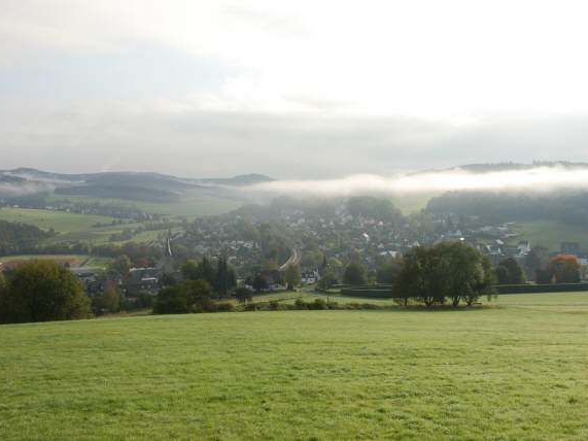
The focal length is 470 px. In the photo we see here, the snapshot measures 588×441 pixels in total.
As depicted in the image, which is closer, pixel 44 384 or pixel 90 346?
pixel 44 384

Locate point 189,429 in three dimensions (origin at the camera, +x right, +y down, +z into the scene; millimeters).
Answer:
(-2546, 5117, 11666)

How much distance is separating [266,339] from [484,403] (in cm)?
1323

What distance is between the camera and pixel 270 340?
2397 centimetres

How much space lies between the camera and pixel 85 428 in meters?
12.0

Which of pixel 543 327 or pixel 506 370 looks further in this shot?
pixel 543 327

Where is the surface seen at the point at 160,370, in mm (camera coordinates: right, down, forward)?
(-4842, 5433, 17251)

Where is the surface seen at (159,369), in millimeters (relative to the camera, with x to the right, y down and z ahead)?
(-4924, 5445, 17409)

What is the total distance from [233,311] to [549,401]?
42.1 meters

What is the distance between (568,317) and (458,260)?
18.4 metres

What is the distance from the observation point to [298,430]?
1140 cm

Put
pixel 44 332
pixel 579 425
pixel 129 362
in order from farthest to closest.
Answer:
1. pixel 44 332
2. pixel 129 362
3. pixel 579 425

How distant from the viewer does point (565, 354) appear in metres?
19.5

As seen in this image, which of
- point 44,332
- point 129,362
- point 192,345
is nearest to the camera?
point 129,362

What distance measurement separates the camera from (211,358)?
759 inches

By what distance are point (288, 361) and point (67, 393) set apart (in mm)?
7753

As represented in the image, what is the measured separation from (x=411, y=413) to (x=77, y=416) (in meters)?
8.84

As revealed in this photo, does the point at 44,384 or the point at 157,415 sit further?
the point at 44,384

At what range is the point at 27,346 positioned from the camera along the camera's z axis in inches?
926

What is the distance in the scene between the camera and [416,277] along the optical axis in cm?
5844

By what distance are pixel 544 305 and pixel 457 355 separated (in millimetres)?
46833

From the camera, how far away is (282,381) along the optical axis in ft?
50.6

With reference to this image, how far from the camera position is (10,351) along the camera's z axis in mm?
22153
